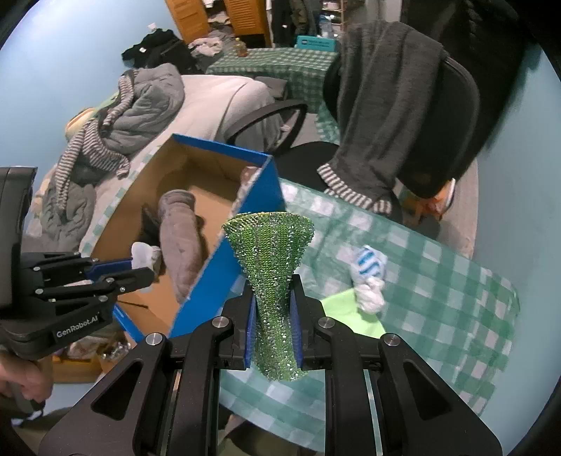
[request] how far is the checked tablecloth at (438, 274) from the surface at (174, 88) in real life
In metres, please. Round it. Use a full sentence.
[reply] The distance of the surface at (174, 88) from the checked tablecloth at (438, 274) is about 1.45m.
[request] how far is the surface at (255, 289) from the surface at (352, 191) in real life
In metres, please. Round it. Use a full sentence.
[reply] The distance of the surface at (352, 191) from the surface at (255, 289) is about 0.55m.
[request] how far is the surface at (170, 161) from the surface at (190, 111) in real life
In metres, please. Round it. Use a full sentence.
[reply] The distance of the surface at (190, 111) from the surface at (170, 161) is about 0.84m.
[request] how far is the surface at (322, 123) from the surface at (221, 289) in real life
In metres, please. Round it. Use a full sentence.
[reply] The distance of the surface at (221, 289) from the surface at (322, 123) is about 1.44m.
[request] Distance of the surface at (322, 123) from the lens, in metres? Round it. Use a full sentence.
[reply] The range from the camera to the surface at (322, 123) is 1.39m.
